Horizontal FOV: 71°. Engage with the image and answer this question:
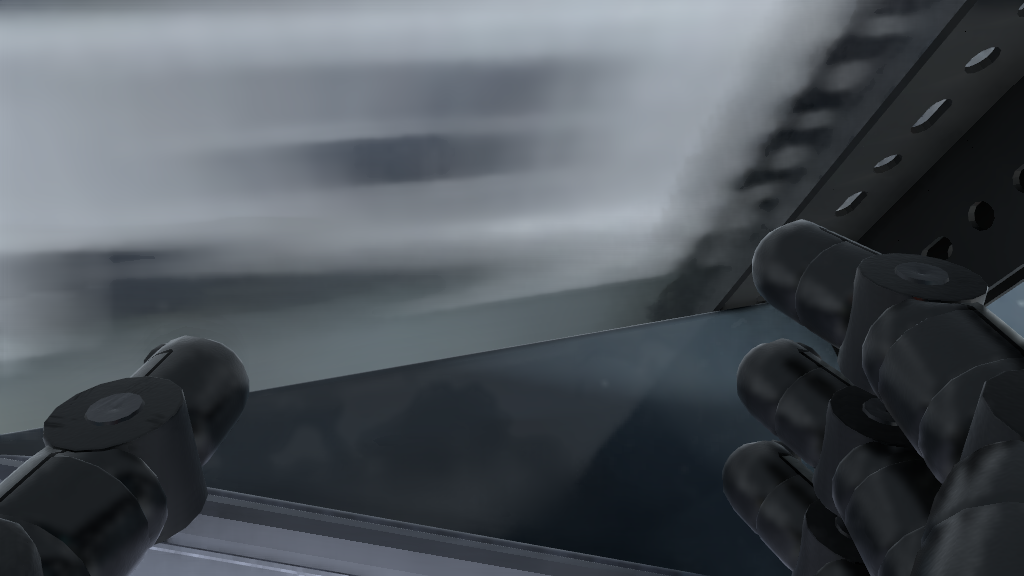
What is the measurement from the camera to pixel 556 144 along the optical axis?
9.40 inches

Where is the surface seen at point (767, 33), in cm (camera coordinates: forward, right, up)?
(21.8, 7.7, 7.7)

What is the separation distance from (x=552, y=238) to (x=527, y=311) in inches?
2.46

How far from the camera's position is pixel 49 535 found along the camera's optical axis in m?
0.09

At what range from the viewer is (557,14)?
19.1 cm

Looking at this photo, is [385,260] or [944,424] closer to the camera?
[944,424]

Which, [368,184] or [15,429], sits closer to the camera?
[368,184]

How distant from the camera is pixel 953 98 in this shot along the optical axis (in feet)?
0.66

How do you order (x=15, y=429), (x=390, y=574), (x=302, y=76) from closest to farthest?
(x=390, y=574)
(x=302, y=76)
(x=15, y=429)

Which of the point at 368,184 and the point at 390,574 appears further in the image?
the point at 368,184

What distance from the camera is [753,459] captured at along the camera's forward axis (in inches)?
5.39

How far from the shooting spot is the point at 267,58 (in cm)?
18.0

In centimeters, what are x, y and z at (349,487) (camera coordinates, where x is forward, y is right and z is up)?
(23.5, -5.3, -6.5)

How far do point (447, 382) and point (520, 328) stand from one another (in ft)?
0.35

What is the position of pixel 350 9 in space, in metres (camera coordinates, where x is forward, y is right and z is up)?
(0.173, -0.039, 0.067)

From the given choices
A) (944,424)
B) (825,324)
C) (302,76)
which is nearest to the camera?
(944,424)

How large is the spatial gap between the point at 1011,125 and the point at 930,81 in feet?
0.12

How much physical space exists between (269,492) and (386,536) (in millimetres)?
98

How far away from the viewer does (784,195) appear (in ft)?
1.01

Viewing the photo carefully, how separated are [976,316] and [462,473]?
18.2 centimetres

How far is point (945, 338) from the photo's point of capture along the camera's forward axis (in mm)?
85

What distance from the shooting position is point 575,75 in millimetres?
213

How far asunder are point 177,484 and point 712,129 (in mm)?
207
